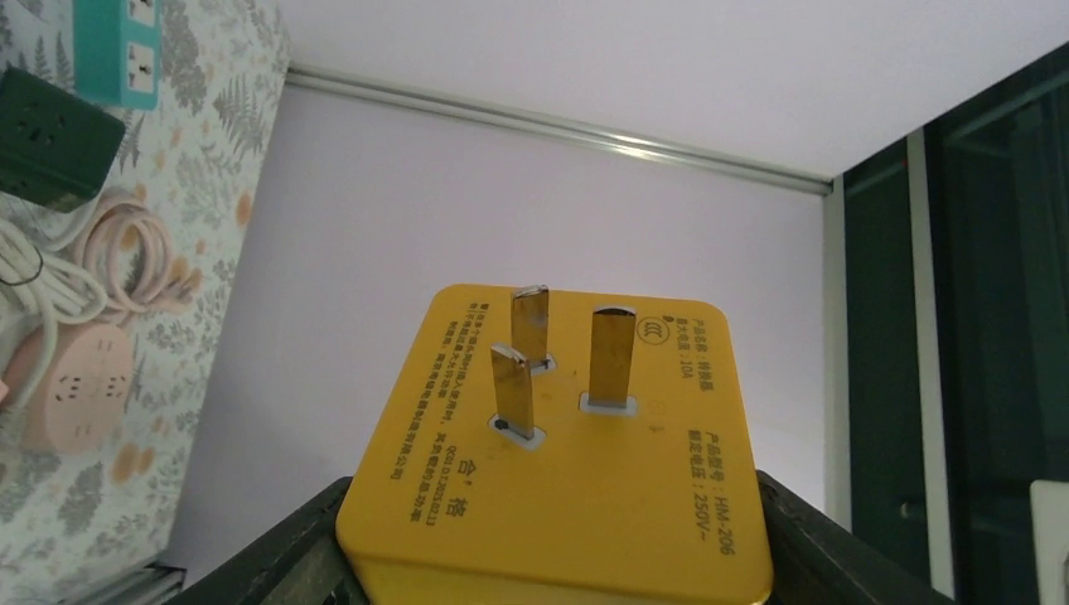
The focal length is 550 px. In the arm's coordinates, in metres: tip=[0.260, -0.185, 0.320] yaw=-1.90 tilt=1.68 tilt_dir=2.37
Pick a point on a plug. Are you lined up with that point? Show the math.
Plug: at (567, 493)
Going straight down, the gripper lands: left of the picture
Gap right in the picture ≈ 0.019 m
Gap up in the picture ≈ 0.006 m
Picture right, in the arm's axes = (cos(yaw), sin(yaw)) = (cos(-1.90), sin(-1.90)) = (-0.323, -0.946)
Picture up, in the arm's axes = (-sin(yaw), cos(yaw)) = (0.946, -0.323)
Move = gap right * picture right + gap up * picture up = 0.019 * (-0.323, -0.946) + 0.006 * (0.946, -0.323) = (0.000, -0.020) m
Target = tip + move = (0.260, -0.185) + (0.000, -0.020) = (0.260, -0.205) m
Length of the move = sqrt(0.000^2 + (-0.020)^2) = 0.02000 m
Lined up (within 0.02 m)? 0.02000 >= 0.02, so no
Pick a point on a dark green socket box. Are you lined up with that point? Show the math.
Dark green socket box: at (51, 121)
Going straight down, the gripper lands: left of the picture
Gap right in the picture ≈ -0.136 m (measured in the arm's xy plane; from this camera angle, the point appears right of the landing spot)
Gap up in the picture ≈ -0.238 m
Picture right, in the arm's axes = (cos(yaw), sin(yaw)) = (cos(-1.90), sin(-1.90)) = (-0.323, -0.946)
Picture up, in the arm's axes = (-sin(yaw), cos(yaw)) = (0.946, -0.323)
Move = gap right * picture right + gap up * picture up = -0.136 * (-0.323, -0.946) + (-0.238) * (0.946, -0.323) = (-0.181, 0.206) m
Target = tip + move = (0.260, -0.185) + (-0.181, 0.206) = (0.079, 0.021) m
Length of the move = sqrt((-0.181)^2 + 0.206^2) = 0.274 m
Lined up (within 0.02 m)? 0.274 >= 0.02, so no
